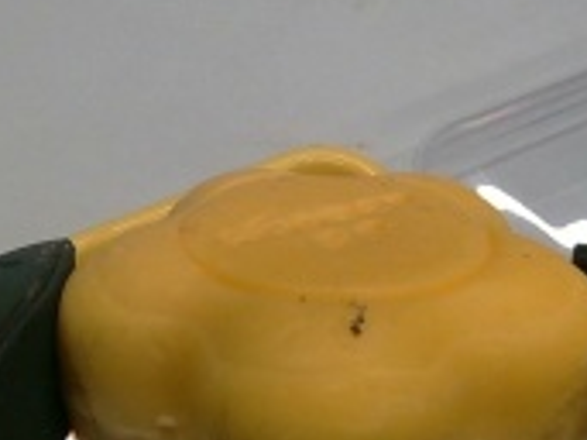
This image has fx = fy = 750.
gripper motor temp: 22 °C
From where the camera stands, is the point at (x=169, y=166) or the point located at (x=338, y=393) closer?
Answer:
The point located at (x=338, y=393), by the look of it.
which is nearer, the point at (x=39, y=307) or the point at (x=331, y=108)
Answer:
The point at (x=39, y=307) is the nearer one.
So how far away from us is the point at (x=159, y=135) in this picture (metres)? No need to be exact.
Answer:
It's about 0.23 m away.
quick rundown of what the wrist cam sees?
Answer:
A rounded, yellow-orange object with a raised oval on it fills the lower part of the view, with dark pieces at the left and right edges. Behind it is a plain grey surface, and a clear plastic item shows at the upper right.
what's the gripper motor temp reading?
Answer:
22 °C
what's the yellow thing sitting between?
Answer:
two dark gripper fingers
